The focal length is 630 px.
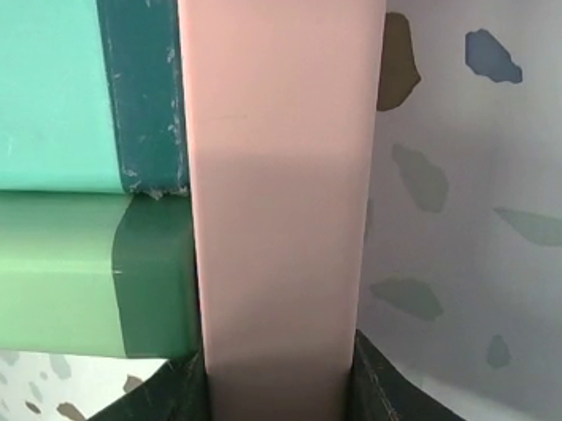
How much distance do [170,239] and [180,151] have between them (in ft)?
0.048

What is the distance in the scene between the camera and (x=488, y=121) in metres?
0.116

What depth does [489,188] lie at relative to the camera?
0.120 metres

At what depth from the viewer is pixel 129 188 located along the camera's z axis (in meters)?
0.109

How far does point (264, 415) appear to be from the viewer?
116 mm

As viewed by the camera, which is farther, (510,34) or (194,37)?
(510,34)

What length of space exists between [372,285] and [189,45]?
0.080m

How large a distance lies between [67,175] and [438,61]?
0.069 m

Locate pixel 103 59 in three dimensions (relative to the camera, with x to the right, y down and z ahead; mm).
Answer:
(-27, -23, 98)

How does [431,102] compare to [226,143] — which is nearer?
[226,143]

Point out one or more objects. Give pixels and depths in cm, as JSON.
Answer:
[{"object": "green plug", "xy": [37, 275], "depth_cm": 10.5}, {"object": "cyan plug", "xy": [5, 61], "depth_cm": 9.9}]

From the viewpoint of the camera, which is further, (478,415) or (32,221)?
(478,415)

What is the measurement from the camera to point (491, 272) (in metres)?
0.127

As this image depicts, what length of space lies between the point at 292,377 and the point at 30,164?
59 millimetres

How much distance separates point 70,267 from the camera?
4.10 inches

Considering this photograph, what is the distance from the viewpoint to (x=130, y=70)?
0.099 metres

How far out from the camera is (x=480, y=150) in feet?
0.389

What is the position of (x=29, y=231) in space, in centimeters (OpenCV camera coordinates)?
(-4.3, 0.4, 10.7)
